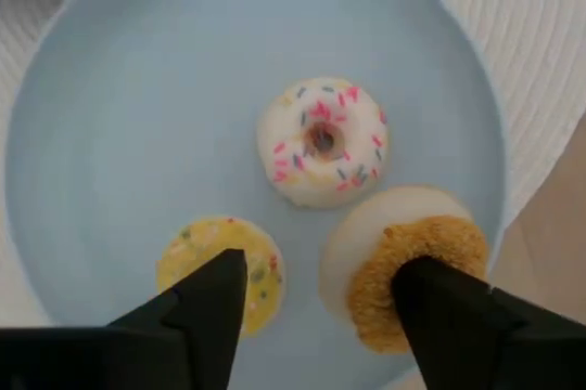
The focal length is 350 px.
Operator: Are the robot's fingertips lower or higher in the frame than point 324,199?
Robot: lower
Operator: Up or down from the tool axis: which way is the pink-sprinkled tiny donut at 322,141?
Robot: up
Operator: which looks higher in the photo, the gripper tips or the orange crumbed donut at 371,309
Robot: the gripper tips
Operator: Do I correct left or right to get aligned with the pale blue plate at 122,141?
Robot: left
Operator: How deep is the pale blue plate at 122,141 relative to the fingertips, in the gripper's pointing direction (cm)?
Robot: 4.8 cm
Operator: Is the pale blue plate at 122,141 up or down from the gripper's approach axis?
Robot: up
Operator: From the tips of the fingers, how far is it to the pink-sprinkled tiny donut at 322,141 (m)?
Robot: 0.043 m
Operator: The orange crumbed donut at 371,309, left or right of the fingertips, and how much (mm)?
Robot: right by 13 mm
